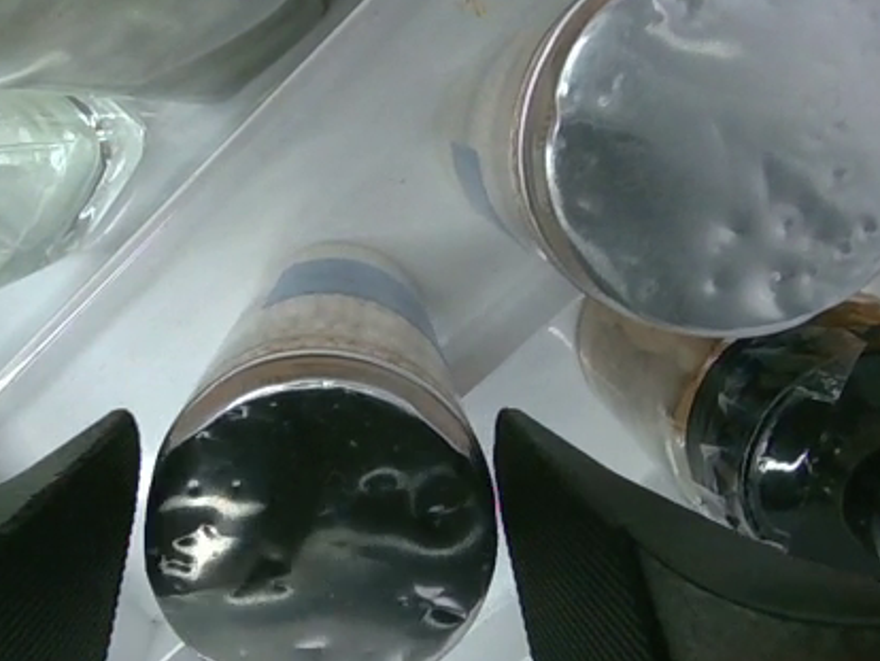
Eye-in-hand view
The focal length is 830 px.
How far does the black-capped jar seen at (844, 434) lie from the point of view of this shot (cm)?

about 15.7 centimetres

Which way should the end effector shift to line up with the black-capped jar seen at (844, 434), left or right?

right

